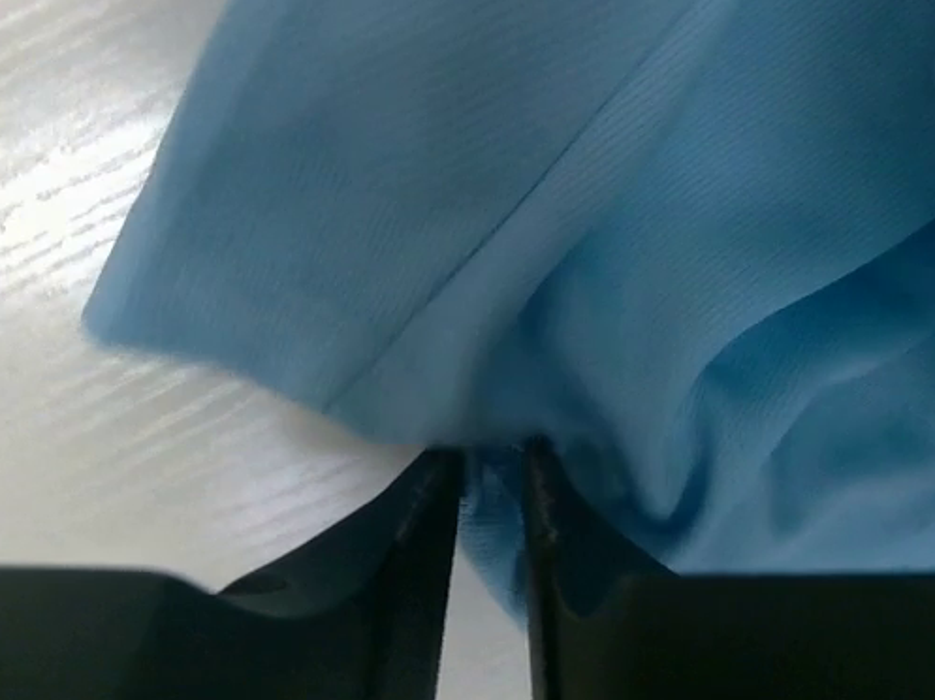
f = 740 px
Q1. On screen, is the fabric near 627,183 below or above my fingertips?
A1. above

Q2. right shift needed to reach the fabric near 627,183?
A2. yes

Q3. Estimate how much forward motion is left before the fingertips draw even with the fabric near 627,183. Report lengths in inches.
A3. 0.8 in

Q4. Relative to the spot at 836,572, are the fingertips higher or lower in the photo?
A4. higher

